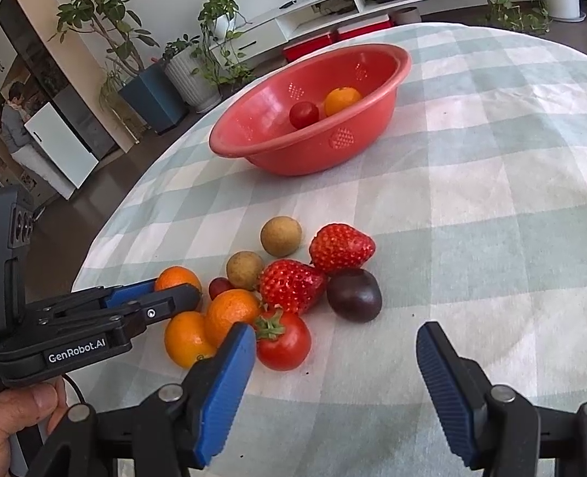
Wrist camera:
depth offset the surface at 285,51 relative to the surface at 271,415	1.83m
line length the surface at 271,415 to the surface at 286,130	0.29m
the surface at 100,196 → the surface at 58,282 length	0.86m
